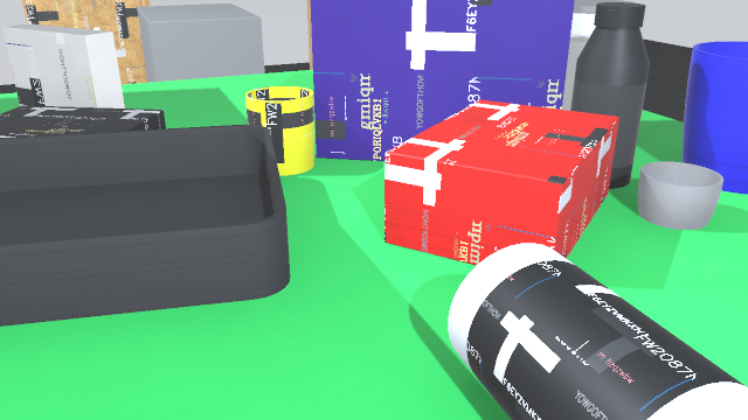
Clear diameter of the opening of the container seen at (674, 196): 43mm
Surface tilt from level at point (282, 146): 88 deg
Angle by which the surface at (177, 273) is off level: 90 deg
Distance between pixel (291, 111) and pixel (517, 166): 187mm
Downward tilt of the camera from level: 23 deg
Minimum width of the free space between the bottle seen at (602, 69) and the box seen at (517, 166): 9mm
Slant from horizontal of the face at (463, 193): 90 deg
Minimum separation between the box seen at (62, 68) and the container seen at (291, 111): 161mm
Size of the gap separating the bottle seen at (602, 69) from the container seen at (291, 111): 182mm
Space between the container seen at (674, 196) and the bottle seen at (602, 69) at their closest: 28mm
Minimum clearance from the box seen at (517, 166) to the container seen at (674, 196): 19mm
